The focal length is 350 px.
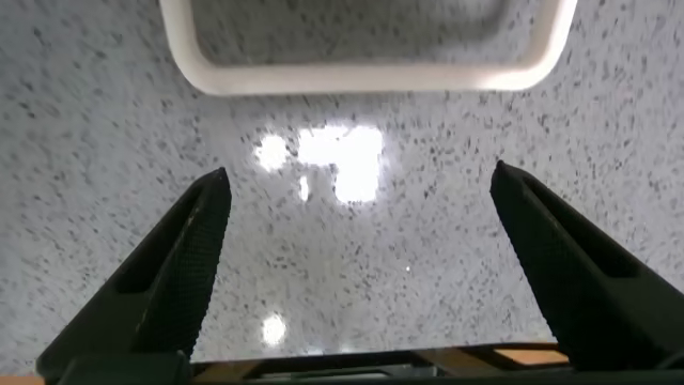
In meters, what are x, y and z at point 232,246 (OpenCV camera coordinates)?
(-0.063, 0.034, 0.212)

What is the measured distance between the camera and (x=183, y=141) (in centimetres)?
18.0

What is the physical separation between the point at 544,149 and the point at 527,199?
0.422ft

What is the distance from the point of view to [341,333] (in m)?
0.255

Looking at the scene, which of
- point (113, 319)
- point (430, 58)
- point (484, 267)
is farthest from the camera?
point (484, 267)

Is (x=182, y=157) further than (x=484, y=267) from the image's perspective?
No

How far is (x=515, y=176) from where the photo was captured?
0.340ft

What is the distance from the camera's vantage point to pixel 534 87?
0.600 feet

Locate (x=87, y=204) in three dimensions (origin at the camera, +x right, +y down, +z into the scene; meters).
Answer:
(-0.138, 0.008, 0.191)

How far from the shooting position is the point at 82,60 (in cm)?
15.8

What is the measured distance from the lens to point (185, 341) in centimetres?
8.2

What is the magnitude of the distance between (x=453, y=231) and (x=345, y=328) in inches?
4.19

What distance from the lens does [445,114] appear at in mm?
186

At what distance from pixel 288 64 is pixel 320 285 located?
14.1 cm

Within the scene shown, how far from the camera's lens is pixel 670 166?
213 mm

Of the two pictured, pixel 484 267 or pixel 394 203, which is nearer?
pixel 394 203

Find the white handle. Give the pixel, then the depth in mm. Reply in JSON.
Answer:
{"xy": [368, 74], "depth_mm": 129}

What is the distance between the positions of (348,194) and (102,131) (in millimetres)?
133
